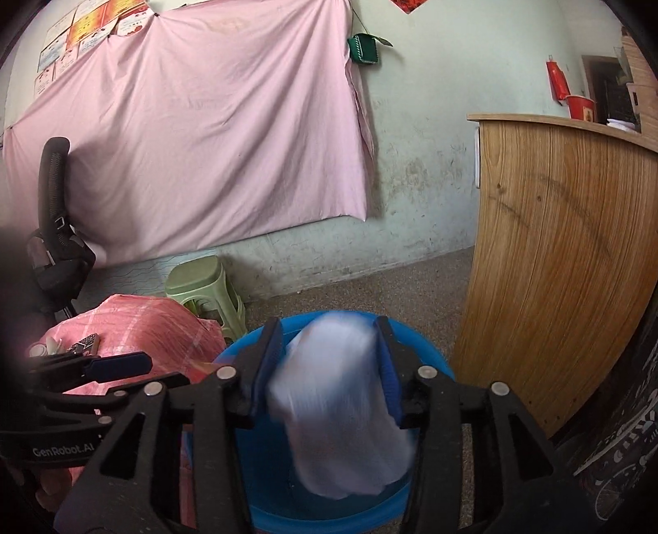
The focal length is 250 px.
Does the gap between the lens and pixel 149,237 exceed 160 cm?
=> no
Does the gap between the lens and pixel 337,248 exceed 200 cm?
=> no
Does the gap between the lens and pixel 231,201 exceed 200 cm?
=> no
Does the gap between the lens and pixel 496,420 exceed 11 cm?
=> no
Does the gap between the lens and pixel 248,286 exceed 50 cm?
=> yes
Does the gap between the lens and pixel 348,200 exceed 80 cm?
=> yes
